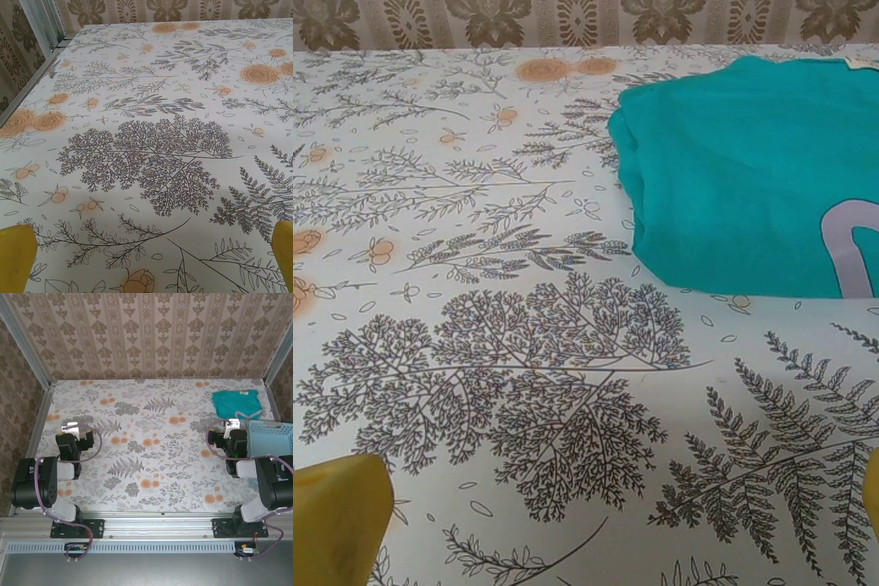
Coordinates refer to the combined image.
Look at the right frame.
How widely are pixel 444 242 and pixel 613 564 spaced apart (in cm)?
16.7

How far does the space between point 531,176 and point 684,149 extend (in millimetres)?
99

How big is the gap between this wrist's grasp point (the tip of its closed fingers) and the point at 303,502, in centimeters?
5.4

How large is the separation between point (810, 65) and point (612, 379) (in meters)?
0.20

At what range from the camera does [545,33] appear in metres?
0.40

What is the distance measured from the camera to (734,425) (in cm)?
17.0

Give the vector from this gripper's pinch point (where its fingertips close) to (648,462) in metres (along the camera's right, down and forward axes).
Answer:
(0.013, 0.023, 0.071)

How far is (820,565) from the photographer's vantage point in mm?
139

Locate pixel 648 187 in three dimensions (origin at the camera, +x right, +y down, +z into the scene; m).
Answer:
(0.026, -0.043, 0.192)

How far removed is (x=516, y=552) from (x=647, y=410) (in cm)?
6.4

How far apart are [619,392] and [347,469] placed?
0.364ft

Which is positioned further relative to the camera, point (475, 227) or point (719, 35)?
point (719, 35)

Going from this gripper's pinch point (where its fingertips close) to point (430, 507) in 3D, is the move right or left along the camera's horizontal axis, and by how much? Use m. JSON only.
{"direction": "left", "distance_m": 0.060}

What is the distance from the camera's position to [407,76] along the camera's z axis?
365 mm

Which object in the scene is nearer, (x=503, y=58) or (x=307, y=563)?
(x=307, y=563)

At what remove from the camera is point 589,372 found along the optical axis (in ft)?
0.62

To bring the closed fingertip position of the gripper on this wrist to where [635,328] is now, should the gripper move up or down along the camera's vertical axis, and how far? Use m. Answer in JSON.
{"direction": "up", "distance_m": 0.020}

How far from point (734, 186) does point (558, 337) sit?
0.319ft

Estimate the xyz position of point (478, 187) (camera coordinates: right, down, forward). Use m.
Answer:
(-0.060, -0.059, 0.271)

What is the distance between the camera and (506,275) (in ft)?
0.74

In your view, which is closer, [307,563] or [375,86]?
[307,563]

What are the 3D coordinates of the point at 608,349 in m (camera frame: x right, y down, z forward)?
(0.010, 0.023, 0.195)

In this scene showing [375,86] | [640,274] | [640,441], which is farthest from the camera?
[375,86]

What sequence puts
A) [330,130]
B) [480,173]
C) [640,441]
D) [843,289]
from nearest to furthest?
1. [640,441]
2. [843,289]
3. [480,173]
4. [330,130]

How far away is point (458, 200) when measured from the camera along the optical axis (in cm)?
26.4

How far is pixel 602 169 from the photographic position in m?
0.27

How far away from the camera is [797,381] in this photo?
0.18m
